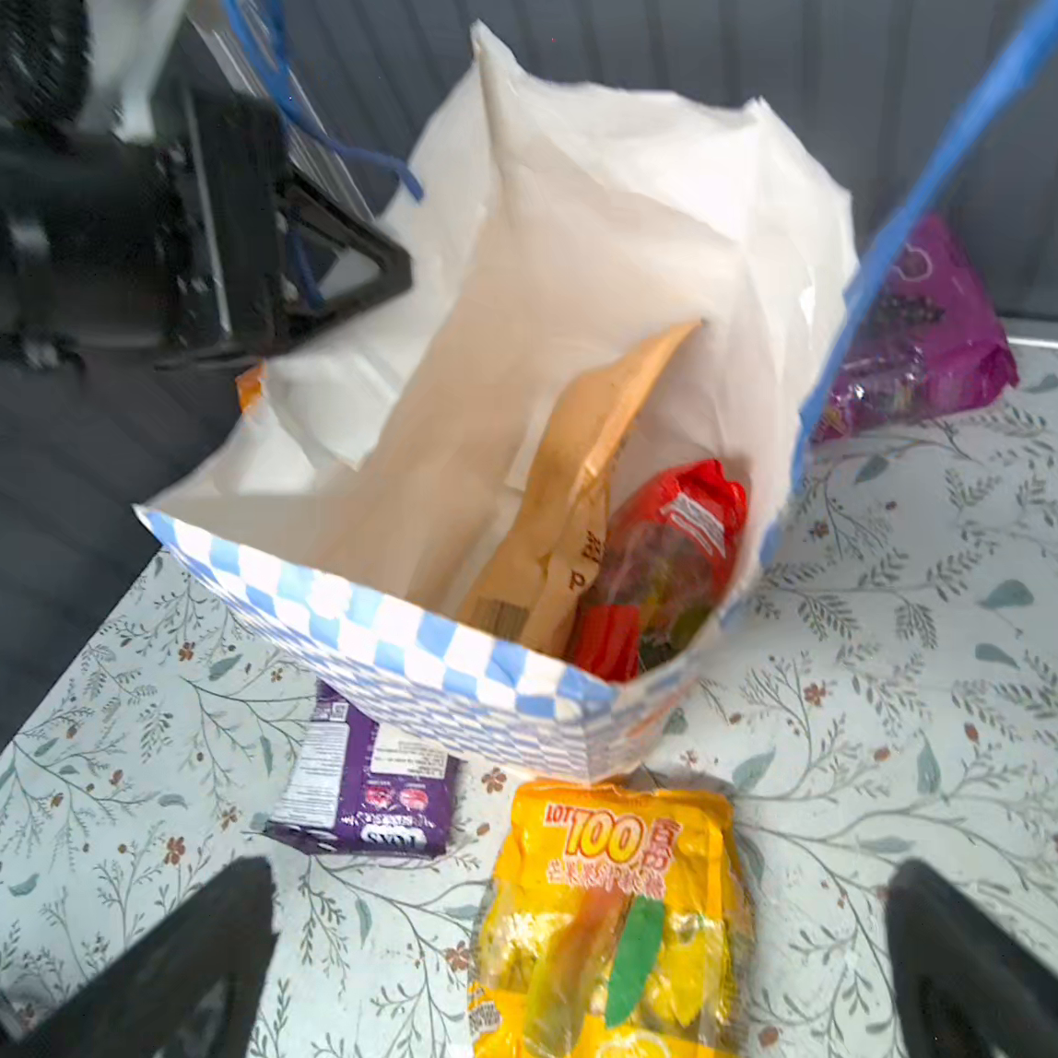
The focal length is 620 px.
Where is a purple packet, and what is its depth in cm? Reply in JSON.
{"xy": [368, 789], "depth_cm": 40.7}
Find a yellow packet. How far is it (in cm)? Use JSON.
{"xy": [614, 938], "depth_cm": 30.7}
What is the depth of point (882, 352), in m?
0.431
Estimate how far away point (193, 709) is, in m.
0.523
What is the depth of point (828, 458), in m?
0.473
